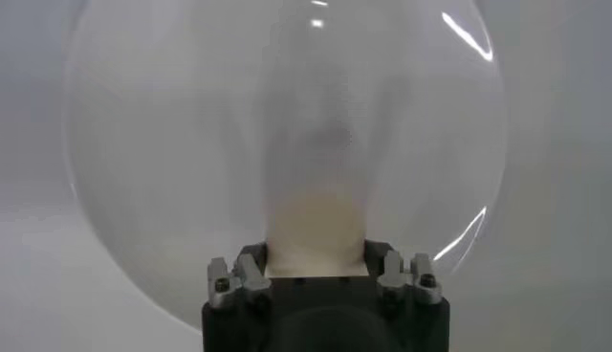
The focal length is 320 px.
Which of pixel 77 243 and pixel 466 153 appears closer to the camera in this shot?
pixel 77 243

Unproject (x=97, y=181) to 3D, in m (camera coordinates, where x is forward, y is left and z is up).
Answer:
(0.209, 0.141, 0.000)

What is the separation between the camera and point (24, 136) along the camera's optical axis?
20.8 centimetres

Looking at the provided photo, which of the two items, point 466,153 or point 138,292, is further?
point 466,153

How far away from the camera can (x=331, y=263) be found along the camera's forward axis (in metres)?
0.23

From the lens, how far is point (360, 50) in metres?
0.25

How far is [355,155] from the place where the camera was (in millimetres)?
253

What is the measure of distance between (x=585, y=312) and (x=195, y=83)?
1.382 feet

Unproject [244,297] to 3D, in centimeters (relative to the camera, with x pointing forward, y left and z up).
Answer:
(15.3, 3.1, -5.7)

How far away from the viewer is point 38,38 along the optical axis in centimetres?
20.8

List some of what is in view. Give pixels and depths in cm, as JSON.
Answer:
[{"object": "plate", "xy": [192, 143], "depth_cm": 22.4}]

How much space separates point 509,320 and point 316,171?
23.6 cm

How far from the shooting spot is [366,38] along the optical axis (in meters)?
0.24

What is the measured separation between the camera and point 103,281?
22.1 cm

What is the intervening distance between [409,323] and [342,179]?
0.432ft

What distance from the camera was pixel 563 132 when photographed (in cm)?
29.6
